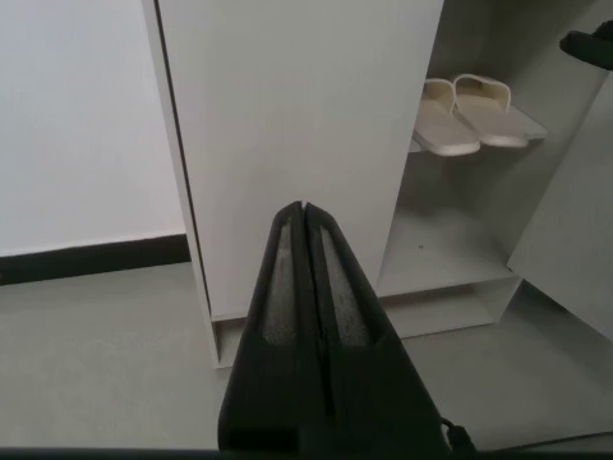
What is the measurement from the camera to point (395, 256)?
0.718m

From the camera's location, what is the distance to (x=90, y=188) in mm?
716

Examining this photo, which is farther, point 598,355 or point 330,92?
point 598,355

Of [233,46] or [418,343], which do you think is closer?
[233,46]

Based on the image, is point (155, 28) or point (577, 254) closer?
point (155, 28)

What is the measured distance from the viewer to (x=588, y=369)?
0.750 metres

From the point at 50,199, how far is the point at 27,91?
0.199 m

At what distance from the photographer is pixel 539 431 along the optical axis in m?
0.669

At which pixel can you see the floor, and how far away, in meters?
(28, 358), 0.686 meters

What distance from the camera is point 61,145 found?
65.3cm

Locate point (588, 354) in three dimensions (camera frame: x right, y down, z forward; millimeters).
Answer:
(490, 218, 771)

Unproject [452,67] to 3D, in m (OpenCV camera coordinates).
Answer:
(0.251, -0.281, 0.751)

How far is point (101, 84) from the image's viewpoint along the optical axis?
61.2 cm

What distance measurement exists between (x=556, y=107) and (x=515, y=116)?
5.1 centimetres

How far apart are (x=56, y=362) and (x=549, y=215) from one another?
0.815 metres

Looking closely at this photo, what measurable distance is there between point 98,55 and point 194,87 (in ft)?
1.081

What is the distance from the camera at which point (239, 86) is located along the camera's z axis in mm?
375

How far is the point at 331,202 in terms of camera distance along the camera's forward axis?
0.495 m
